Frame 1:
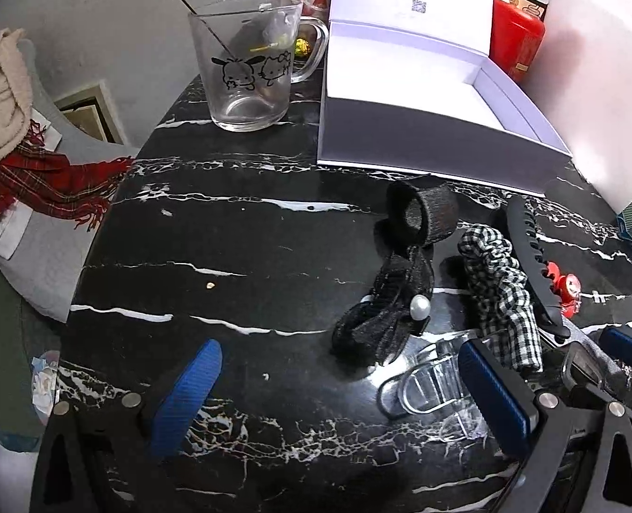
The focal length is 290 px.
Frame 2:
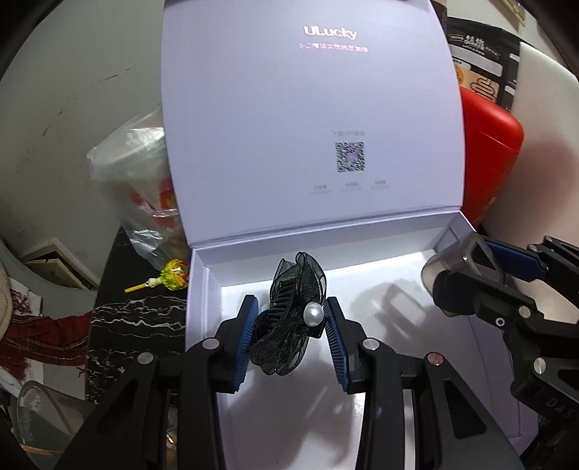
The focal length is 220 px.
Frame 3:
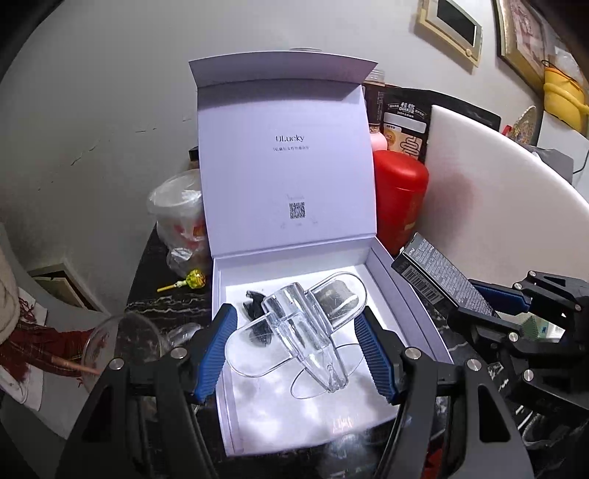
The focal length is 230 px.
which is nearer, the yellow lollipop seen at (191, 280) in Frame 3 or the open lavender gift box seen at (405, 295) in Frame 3 the open lavender gift box
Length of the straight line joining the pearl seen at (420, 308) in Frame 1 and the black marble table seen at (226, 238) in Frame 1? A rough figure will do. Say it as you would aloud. twelve centimetres
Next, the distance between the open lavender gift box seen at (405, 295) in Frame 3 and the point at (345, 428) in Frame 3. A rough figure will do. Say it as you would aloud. seventeen centimetres
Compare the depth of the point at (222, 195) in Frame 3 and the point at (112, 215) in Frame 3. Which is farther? the point at (112, 215) in Frame 3
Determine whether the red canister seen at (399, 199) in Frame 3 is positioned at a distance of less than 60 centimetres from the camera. yes
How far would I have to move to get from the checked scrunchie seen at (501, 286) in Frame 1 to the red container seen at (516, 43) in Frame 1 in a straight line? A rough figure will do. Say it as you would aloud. thirty-eight centimetres
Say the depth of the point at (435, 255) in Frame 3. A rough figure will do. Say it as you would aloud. thirteen centimetres
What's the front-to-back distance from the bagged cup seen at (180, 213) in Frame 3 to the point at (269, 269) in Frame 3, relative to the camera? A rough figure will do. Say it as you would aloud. five centimetres
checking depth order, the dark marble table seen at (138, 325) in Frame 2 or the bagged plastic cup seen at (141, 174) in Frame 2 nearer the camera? the bagged plastic cup
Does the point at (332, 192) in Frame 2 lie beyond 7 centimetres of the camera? yes
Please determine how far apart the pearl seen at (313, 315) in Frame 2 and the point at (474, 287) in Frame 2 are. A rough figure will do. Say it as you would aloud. eight centimetres
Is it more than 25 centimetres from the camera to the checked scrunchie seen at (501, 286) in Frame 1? no
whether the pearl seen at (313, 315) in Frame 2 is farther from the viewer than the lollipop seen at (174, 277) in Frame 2 no
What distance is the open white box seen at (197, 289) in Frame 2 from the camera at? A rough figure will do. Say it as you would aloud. thirteen centimetres
